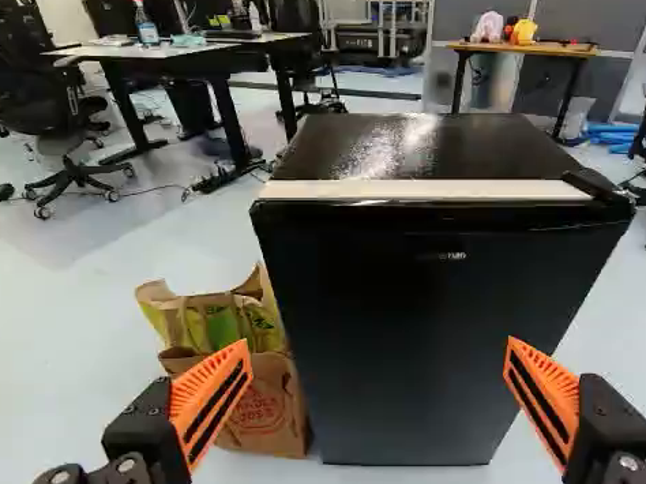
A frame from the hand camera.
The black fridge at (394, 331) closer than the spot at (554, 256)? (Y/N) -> N
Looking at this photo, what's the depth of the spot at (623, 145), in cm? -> That's 230.4 centimetres.
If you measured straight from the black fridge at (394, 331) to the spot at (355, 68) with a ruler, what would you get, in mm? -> Approximately 5955 millimetres.
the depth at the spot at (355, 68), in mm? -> Its depth is about 5634 millimetres.
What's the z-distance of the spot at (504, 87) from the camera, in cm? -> Approximately 286.7 centimetres.
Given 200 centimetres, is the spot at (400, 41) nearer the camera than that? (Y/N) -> N
